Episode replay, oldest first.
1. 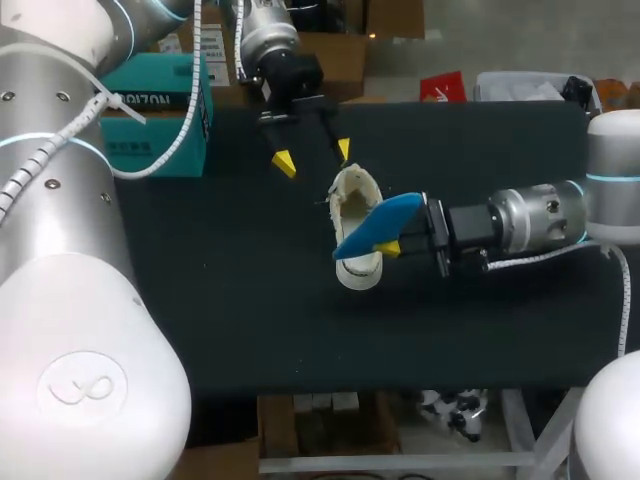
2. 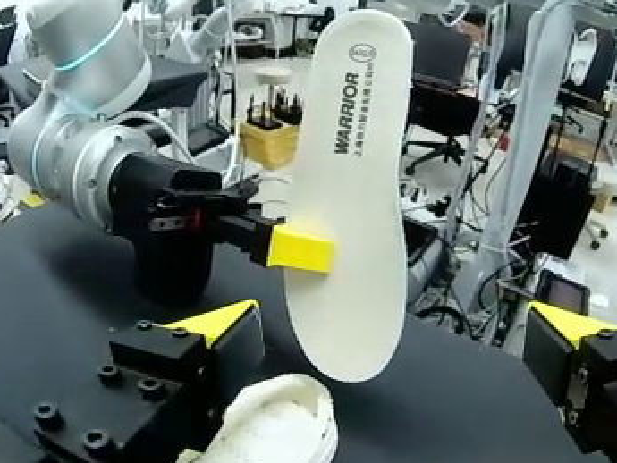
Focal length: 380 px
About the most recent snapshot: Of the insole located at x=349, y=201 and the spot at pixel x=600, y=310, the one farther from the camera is the spot at pixel x=600, y=310.
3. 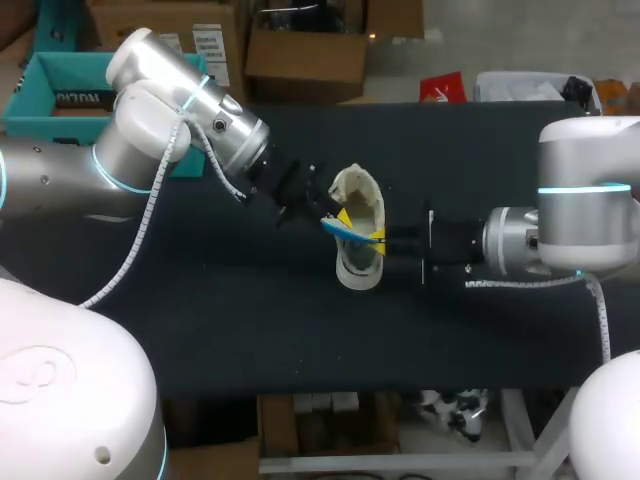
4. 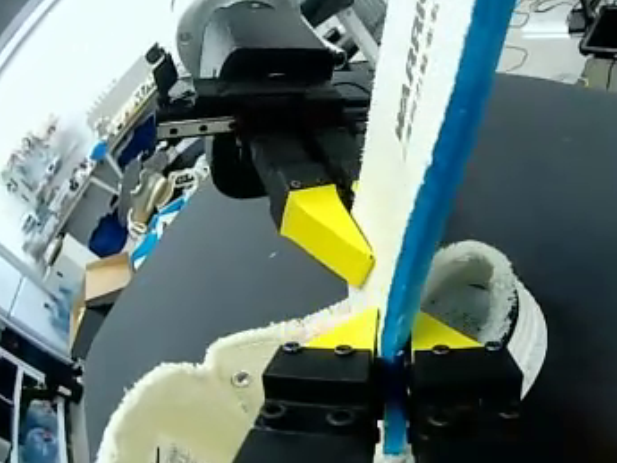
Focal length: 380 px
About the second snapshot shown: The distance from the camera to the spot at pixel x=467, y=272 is 120 cm.
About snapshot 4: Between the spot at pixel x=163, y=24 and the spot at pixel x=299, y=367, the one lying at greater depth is the spot at pixel x=163, y=24.
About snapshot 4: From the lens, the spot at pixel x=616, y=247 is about 15 cm away.
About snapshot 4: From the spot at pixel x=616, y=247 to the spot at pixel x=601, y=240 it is 1 cm.
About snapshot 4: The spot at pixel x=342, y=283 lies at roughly 27 cm from the camera.
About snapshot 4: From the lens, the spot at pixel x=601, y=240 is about 15 cm away.
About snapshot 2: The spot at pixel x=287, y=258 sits 24 cm from the camera.
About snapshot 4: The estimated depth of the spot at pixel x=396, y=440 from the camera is 10 cm.
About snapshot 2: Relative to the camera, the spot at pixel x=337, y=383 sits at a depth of 33 cm.
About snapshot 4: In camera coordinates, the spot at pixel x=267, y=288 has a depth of 33 cm.
